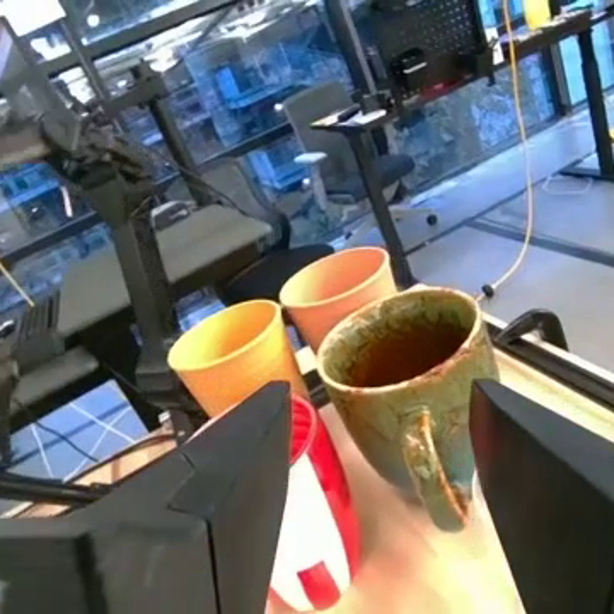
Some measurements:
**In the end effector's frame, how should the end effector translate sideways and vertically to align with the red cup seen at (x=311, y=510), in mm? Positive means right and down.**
(-24, 144)

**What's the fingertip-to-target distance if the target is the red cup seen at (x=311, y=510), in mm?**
199

